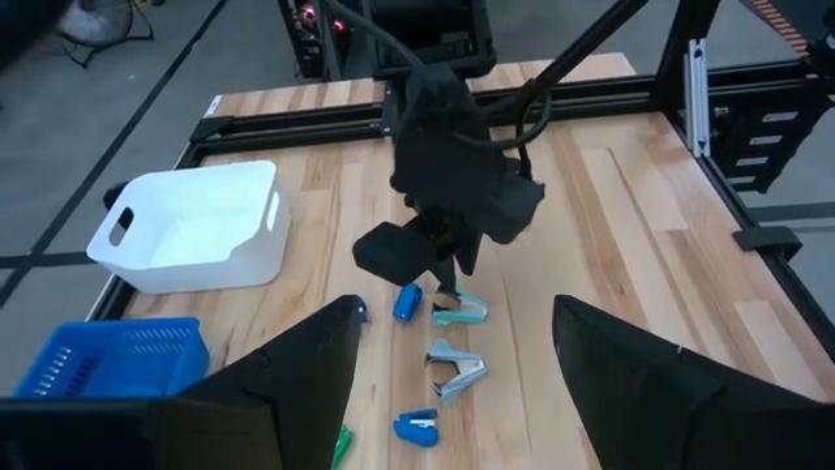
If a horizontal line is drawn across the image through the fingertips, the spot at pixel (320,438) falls below it.
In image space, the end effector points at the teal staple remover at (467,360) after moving down.
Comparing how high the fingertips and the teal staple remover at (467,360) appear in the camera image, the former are higher.
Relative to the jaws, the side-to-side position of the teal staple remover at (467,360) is 1.3 in to the right.
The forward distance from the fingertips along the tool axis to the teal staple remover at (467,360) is 9.3 in.
